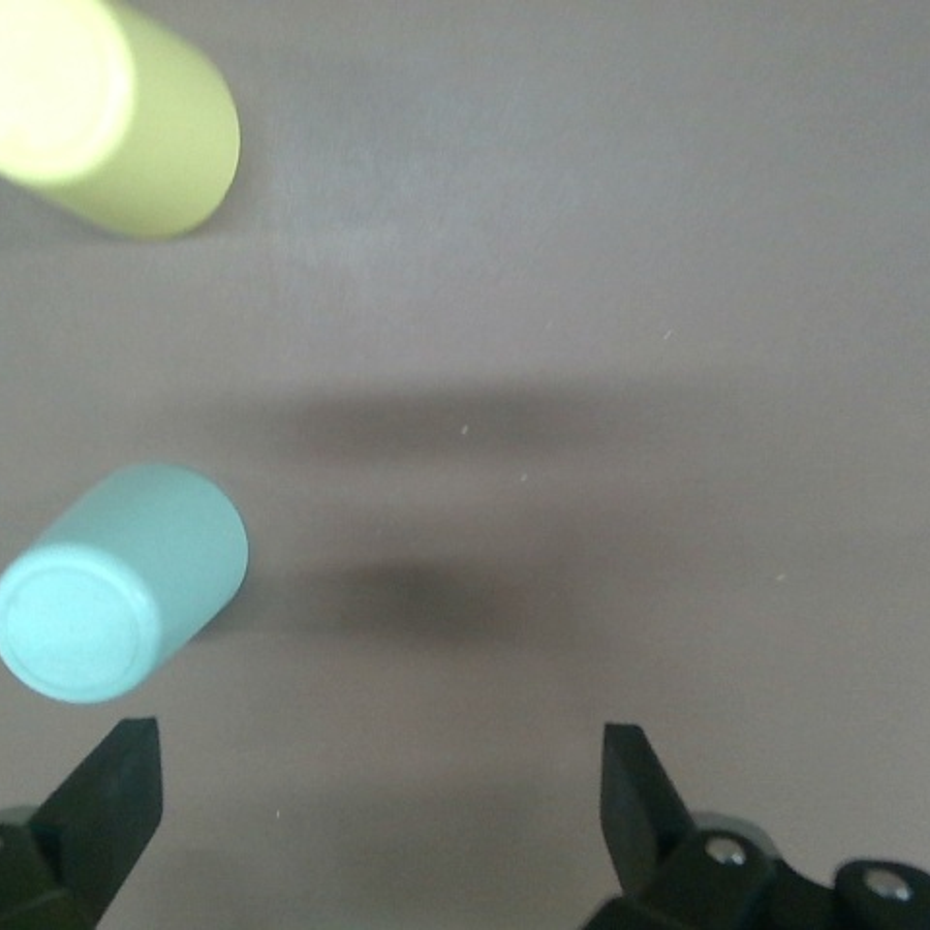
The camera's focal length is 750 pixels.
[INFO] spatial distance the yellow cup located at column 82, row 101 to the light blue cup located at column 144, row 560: 140 millimeters
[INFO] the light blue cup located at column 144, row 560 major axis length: 102 millimeters
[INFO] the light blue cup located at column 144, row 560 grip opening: 61 millimeters
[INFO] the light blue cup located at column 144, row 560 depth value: 249 millimeters
